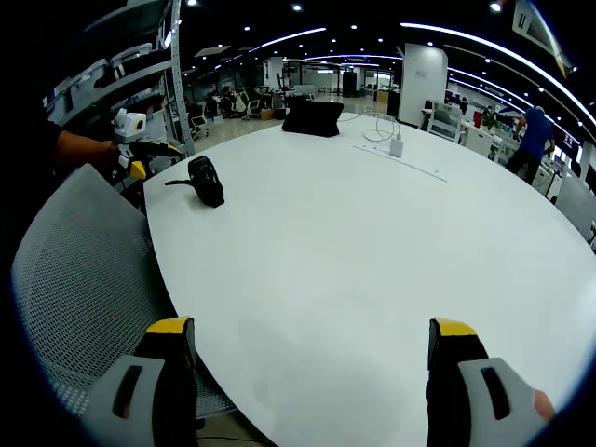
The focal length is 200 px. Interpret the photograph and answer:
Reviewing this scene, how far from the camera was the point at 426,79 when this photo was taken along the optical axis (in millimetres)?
3187

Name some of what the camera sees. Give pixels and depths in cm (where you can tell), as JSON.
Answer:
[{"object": "grey mesh chair", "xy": [85, 280]}, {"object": "tape measure", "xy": [206, 180], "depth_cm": 32.4}]

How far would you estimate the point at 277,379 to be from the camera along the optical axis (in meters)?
0.14

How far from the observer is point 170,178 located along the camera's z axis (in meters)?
0.49

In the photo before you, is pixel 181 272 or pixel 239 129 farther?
pixel 239 129

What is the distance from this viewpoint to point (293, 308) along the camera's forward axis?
203mm

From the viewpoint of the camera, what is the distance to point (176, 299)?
0.21m

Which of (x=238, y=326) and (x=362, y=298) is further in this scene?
(x=362, y=298)

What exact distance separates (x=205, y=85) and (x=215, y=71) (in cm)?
58.7

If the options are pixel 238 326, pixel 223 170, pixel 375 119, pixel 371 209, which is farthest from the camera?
pixel 375 119

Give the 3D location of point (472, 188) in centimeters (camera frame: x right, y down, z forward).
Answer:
(47.1, -11.3, 39.9)

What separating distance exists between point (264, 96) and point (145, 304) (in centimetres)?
533.5

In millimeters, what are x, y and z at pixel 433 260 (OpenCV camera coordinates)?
(185, 45, 239)

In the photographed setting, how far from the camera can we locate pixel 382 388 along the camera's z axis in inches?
5.12

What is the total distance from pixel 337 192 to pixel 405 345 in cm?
28.8

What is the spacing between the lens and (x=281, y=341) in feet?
0.57

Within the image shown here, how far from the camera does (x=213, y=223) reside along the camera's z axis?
31.5cm

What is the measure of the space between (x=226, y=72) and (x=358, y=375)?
698.2 cm
